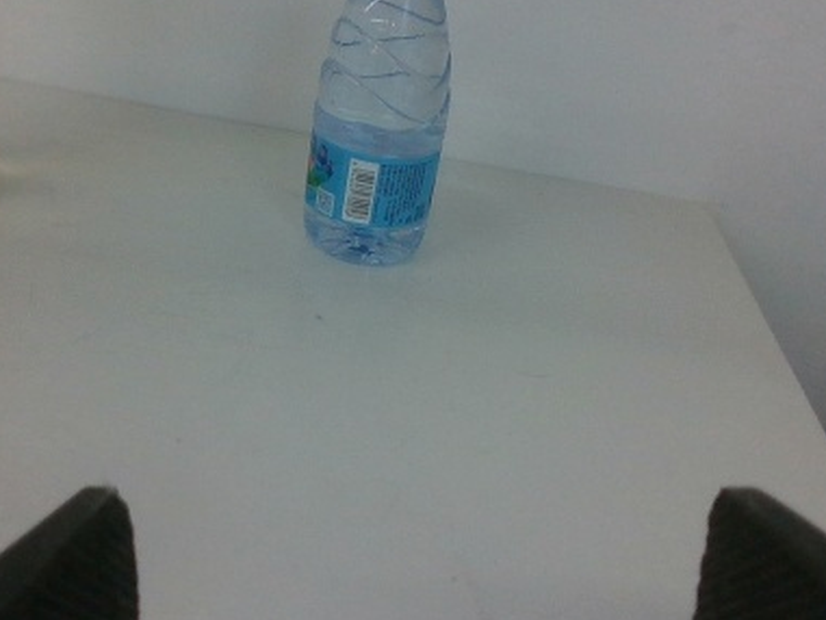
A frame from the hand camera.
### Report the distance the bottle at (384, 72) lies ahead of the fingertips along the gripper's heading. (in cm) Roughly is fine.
35 cm.

